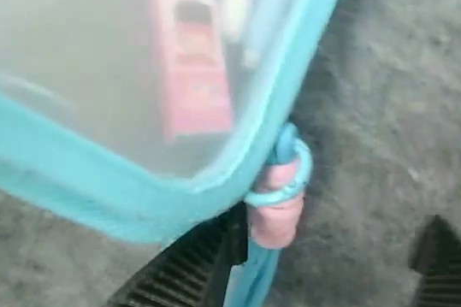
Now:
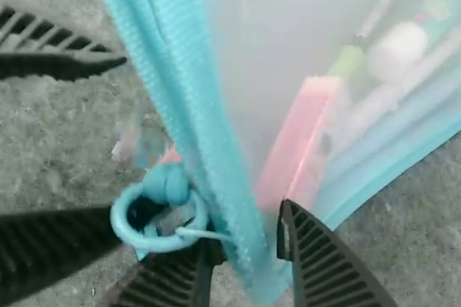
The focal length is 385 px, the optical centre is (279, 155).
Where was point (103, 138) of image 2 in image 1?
out of view
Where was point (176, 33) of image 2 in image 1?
moved
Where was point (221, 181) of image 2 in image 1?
moved
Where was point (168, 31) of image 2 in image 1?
moved
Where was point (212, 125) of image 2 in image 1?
moved
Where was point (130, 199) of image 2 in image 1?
moved
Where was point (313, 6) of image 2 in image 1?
out of view
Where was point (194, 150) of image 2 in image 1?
moved
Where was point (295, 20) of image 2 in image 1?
out of view
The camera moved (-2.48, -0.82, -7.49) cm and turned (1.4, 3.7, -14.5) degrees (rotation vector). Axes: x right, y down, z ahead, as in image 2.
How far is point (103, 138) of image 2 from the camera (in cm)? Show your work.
In image 1: out of view, so can't triangulate
Estimated depth: about 19.8 cm
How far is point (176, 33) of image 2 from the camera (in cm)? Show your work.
In image 1: it moved, so can't triangulate
Estimated depth: about 8.0 cm
